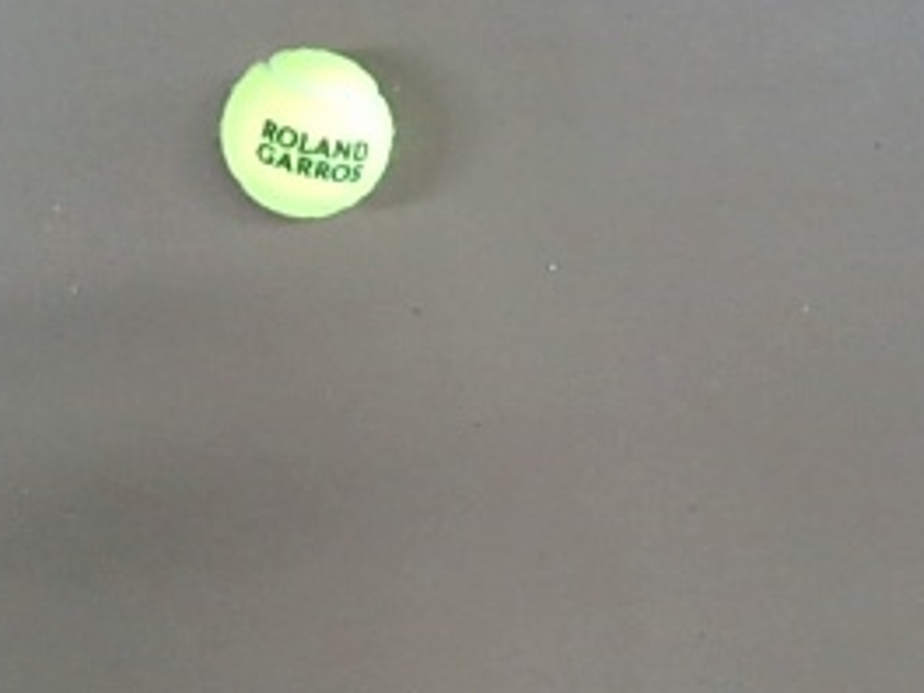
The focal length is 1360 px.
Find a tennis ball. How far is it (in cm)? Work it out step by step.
Position in the image: (309, 120)
Endpoints: (222, 134), (390, 134)
Size in the image = 390 − 222 = 168 px
Real size ≈ 6.6 cm
Distance from the camera = focal length × real size / size in the image = 1360 × 6.6 / 168 = 53.4 cm
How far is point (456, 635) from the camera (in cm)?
61.9
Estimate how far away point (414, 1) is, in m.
0.572
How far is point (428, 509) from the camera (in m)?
0.610
